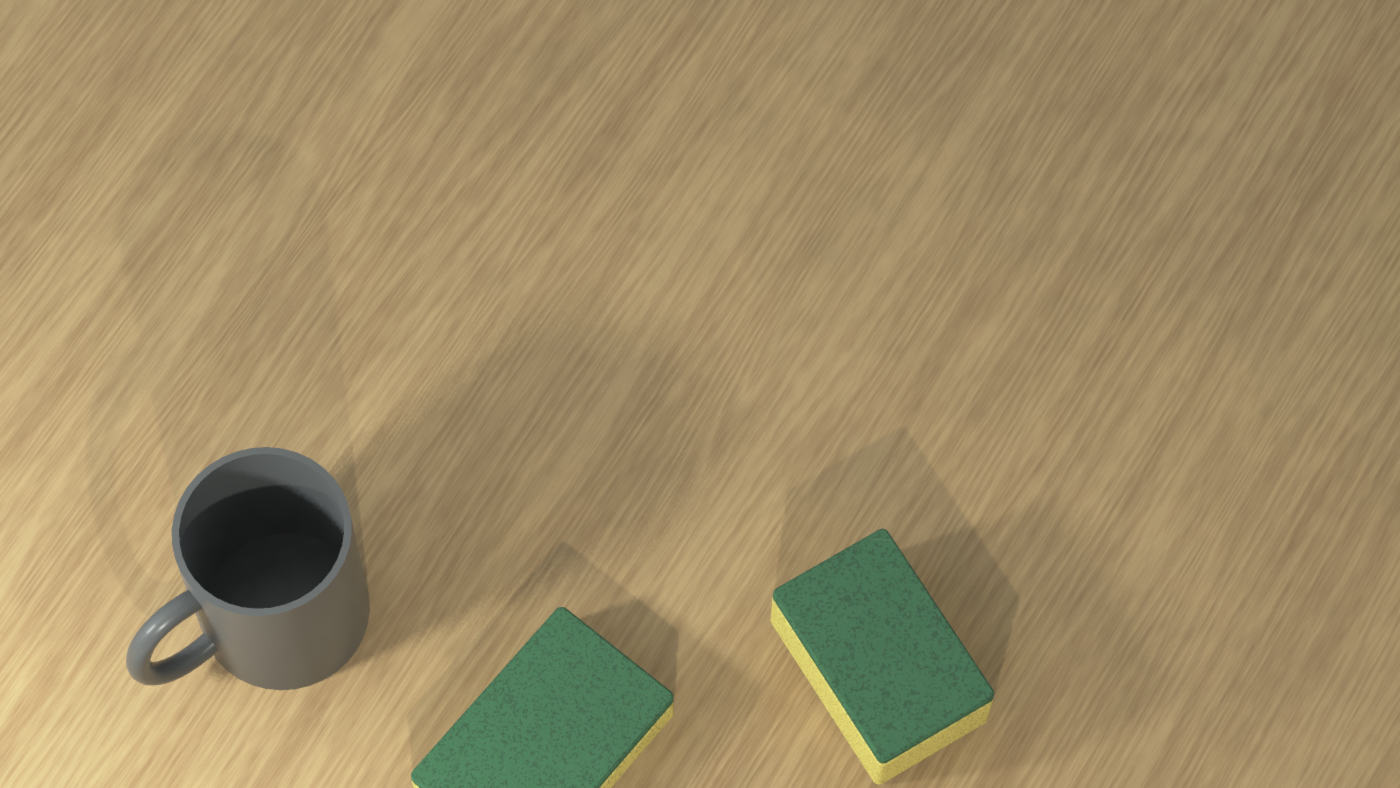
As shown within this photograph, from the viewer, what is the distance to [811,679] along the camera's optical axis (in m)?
1.504

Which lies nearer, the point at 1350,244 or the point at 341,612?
the point at 341,612

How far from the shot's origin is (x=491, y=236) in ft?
5.219

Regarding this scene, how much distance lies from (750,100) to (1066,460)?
22.2cm

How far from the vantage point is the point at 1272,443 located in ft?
5.107

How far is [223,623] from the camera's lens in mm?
1440

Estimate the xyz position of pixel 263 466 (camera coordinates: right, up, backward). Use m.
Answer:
(-0.179, -0.030, -1.458)

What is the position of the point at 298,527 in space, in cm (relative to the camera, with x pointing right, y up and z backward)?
(-17.2, -5.7, -152.4)

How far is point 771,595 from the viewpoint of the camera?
152.7cm

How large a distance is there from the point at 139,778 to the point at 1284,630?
0.489 metres

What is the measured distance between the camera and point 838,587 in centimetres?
149.0

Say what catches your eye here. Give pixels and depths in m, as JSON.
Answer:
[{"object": "sponge", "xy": [881, 656], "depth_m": 1.478}]

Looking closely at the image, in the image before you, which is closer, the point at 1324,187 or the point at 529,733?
the point at 529,733

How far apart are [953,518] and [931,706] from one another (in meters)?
0.105

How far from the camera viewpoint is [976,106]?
1.618m

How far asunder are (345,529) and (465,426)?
5.30 inches

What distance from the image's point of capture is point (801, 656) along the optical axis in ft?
4.917
